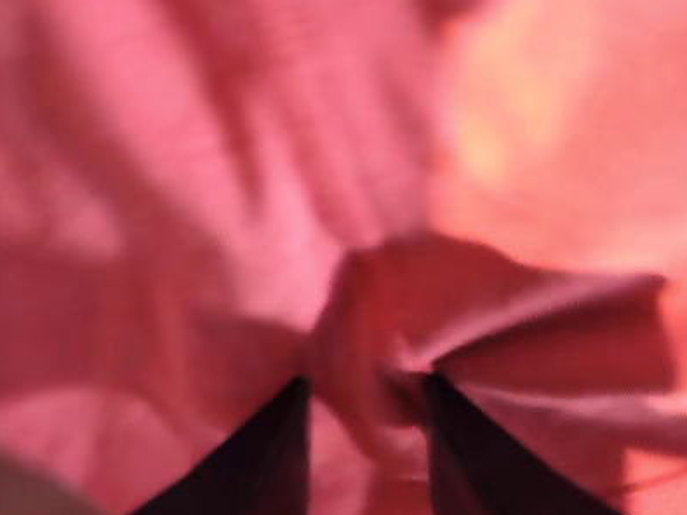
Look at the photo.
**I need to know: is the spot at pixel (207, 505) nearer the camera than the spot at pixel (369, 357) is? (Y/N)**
Y.

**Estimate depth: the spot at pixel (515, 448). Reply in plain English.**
I'd estimate 102 mm.

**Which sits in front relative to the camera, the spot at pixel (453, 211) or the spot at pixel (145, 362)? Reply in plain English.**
The spot at pixel (453, 211).

